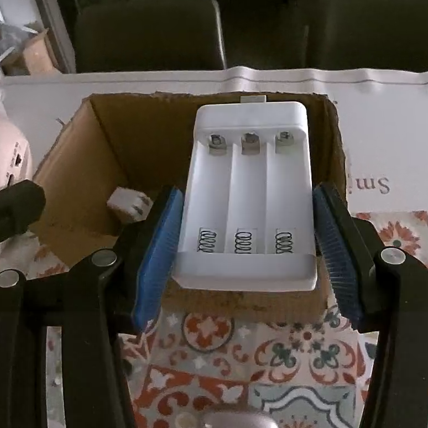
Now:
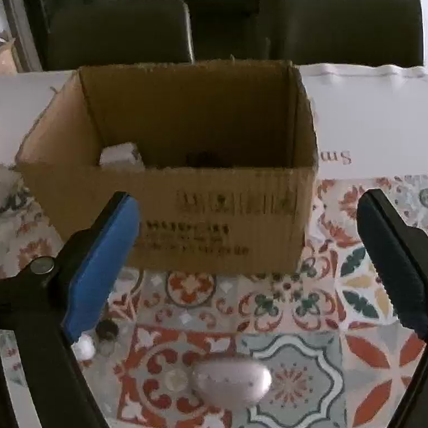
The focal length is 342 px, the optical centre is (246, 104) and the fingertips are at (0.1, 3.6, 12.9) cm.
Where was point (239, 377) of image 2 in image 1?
out of view
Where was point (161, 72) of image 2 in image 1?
[181, 100]
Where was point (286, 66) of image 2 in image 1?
[314, 92]
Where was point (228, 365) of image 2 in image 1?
[236, 415]
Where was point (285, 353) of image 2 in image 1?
[297, 405]
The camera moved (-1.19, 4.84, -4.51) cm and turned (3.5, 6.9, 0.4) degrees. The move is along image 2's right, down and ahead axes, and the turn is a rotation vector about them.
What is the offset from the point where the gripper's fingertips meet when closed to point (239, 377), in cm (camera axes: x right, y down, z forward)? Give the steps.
In image 1: out of view, so can't triangulate
Depth ≈ 19.1 cm
Right of the camera ≈ -0.5 cm
Down from the camera ≈ 20.0 cm
From the fingertips = (right, down, depth) − fingertips = (-0.5, 20.0, 19.1) − (0.1, 3.6, 12.9) = (-0.6, 16.4, 6.2) cm
Between the fingers? no
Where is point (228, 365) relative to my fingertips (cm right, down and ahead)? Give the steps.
In image 1: (236, 415)
Lens distortion: too large to triangulate
Depth ≈ 20.0 cm
Right of the camera ≈ -1.4 cm
Down from the camera ≈ 19.5 cm
From the fingertips = (right, down, depth) − fingertips = (-1.4, 19.5, 20.0) − (0.1, 3.6, 12.9) = (-1.5, 15.9, 7.1) cm
Between the fingers? no
